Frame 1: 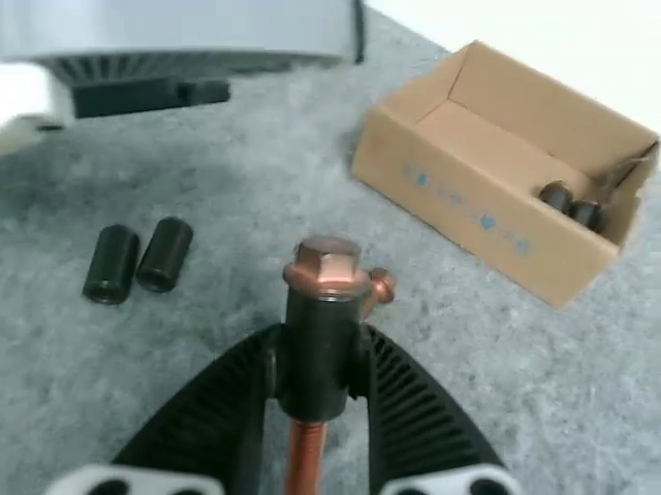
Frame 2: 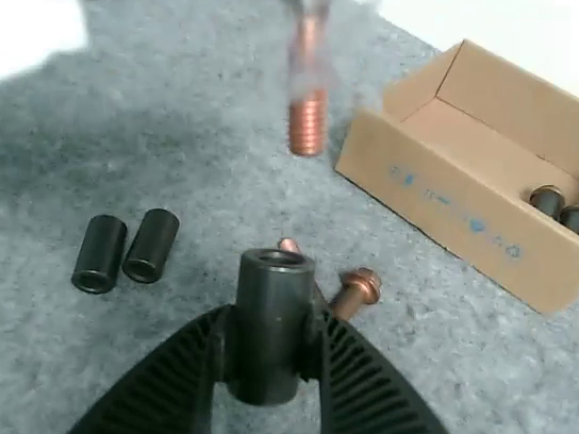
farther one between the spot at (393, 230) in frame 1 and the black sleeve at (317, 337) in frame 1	the spot at (393, 230) in frame 1
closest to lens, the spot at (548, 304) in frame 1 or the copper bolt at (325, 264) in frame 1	the copper bolt at (325, 264) in frame 1
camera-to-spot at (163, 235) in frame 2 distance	0.229 m
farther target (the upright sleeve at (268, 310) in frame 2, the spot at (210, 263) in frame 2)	the spot at (210, 263) in frame 2
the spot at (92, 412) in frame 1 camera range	0.176 m
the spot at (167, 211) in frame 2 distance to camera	0.238 m
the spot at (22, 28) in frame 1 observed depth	0.072 m
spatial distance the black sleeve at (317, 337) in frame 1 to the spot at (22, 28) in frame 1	0.081 m
